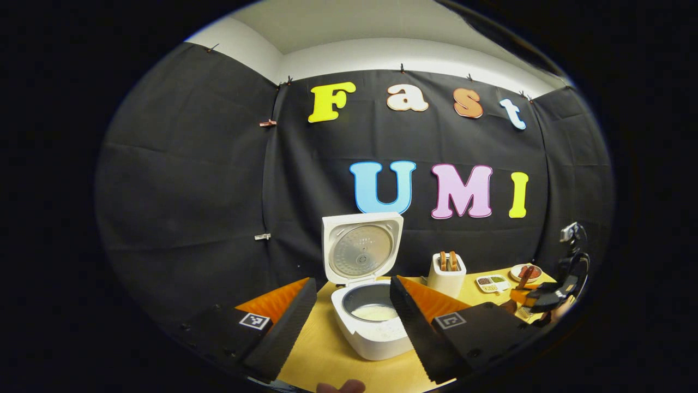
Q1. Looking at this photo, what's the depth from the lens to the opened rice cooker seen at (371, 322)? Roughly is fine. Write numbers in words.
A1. thirty centimetres

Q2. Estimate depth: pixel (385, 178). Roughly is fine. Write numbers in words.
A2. eighty-four centimetres

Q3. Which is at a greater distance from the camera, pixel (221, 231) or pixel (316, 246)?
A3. pixel (316, 246)

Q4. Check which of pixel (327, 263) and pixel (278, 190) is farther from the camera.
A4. pixel (278, 190)

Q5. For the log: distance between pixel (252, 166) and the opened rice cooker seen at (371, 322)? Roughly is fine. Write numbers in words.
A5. ninety-three centimetres

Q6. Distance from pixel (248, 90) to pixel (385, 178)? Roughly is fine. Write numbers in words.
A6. ninety-nine centimetres

